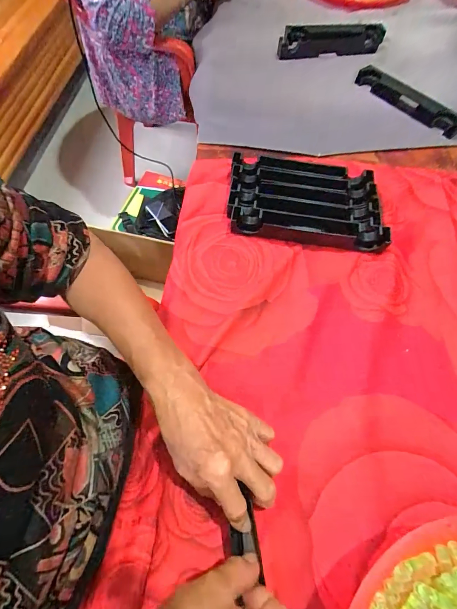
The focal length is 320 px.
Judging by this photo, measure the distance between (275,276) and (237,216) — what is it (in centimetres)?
9.6

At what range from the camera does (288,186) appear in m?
0.421

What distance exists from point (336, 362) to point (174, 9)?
0.867 metres

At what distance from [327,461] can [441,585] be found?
0.109 metres

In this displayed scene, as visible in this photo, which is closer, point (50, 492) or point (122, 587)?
point (50, 492)

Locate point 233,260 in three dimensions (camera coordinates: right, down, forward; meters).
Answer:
(0.005, -0.058, 0.403)

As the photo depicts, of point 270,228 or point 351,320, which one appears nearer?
point 351,320

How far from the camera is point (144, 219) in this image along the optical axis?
0.932m

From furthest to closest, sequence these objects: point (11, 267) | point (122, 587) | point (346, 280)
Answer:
1. point (346, 280)
2. point (122, 587)
3. point (11, 267)

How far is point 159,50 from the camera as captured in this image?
69.3 cm

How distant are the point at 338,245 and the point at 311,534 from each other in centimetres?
31.1

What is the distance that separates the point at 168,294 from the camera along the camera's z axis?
0.383 metres

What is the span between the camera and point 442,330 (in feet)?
1.251

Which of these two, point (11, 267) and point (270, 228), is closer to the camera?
point (11, 267)

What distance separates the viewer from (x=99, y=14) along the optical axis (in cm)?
57.3

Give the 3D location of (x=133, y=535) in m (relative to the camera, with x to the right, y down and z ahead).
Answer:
(-0.092, 0.218, 0.313)

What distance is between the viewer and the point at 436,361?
36.6 centimetres

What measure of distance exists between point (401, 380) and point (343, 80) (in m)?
0.537

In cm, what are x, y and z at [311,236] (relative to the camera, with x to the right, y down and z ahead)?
(10.8, -9.0, 41.3)

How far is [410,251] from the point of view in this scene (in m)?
0.417

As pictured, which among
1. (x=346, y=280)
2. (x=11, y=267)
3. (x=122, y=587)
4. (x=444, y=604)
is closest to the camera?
(x=11, y=267)

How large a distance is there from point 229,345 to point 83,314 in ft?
0.525

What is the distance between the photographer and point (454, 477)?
1.032 feet
